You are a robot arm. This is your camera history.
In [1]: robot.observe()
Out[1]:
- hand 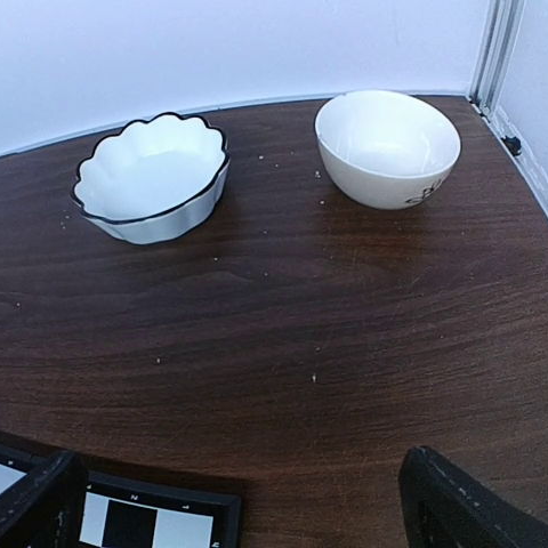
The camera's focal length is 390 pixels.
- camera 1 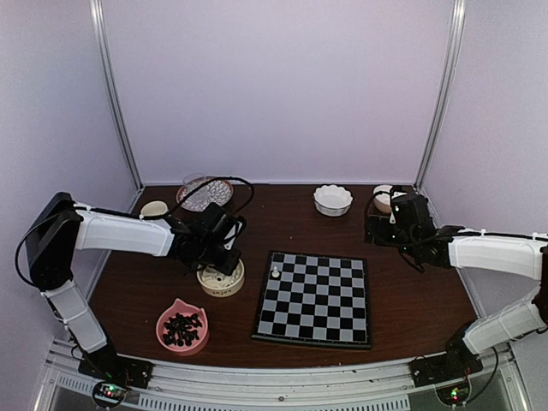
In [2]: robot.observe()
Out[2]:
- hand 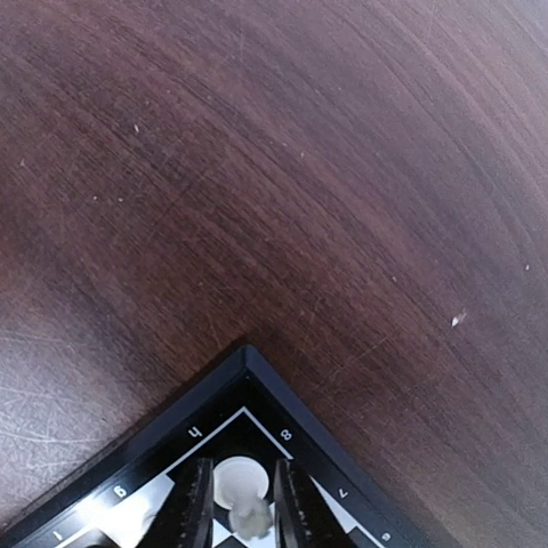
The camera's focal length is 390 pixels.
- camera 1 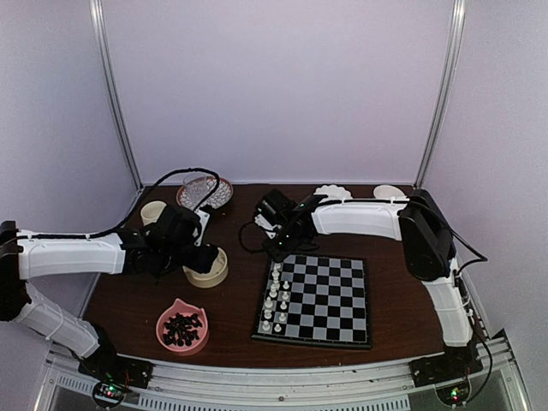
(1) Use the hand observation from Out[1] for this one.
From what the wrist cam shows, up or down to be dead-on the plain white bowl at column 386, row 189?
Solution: up
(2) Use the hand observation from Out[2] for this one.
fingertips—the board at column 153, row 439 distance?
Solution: 1.2 inches
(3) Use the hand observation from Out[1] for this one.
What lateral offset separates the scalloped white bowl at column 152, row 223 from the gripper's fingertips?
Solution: left 2.6 inches
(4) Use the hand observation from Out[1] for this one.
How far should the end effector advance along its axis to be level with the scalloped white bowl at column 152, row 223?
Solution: 8.4 inches
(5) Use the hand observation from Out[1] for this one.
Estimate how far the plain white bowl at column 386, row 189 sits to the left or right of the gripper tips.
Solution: right 4.0 inches
